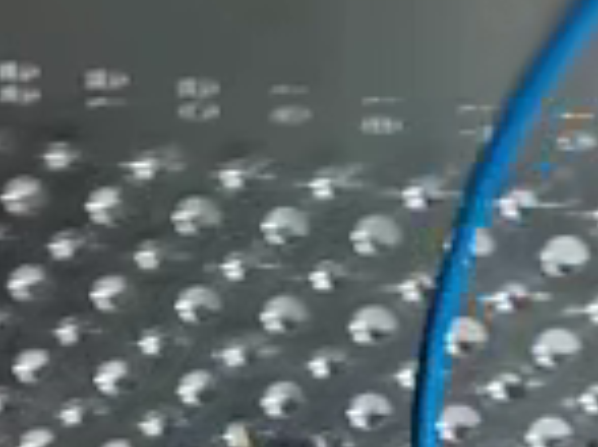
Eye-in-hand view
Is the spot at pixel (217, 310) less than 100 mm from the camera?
No.
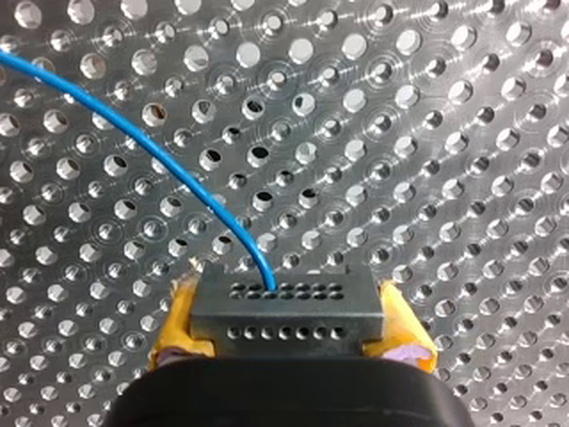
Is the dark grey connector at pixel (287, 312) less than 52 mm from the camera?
No.
